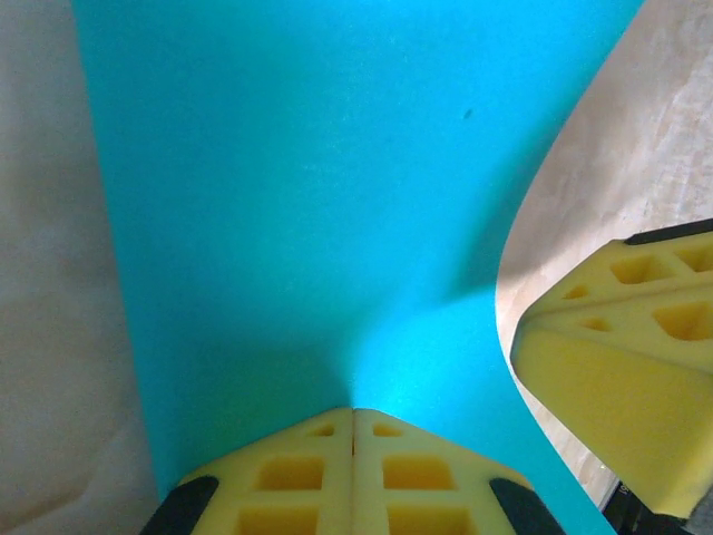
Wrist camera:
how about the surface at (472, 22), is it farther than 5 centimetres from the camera Yes
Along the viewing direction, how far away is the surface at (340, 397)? 8.9 centimetres
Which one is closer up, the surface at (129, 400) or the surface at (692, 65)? The surface at (129, 400)
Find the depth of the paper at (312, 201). 7.2 centimetres
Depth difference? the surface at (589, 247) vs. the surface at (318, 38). 10.7 centimetres
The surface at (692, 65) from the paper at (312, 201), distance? 23.7 centimetres
